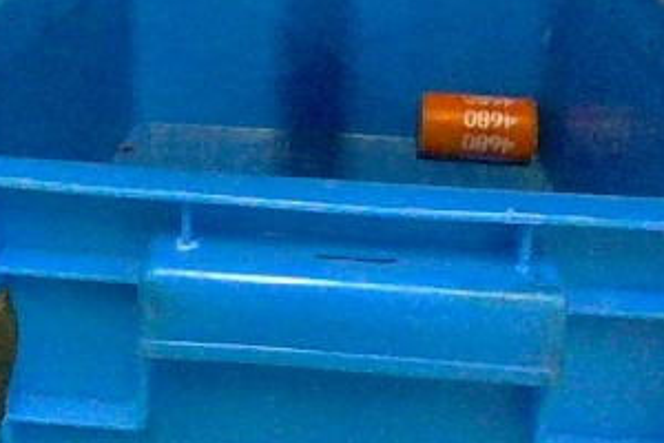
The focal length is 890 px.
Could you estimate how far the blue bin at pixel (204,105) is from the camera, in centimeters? Roughly 65.4 cm
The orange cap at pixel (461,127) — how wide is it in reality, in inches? Roughly 1.7 in
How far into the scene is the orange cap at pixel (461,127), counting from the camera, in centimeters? Roughly 60.1 cm
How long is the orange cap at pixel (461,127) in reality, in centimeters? Roughly 7.9 cm
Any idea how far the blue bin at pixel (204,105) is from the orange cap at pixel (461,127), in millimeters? Roughly 185 mm
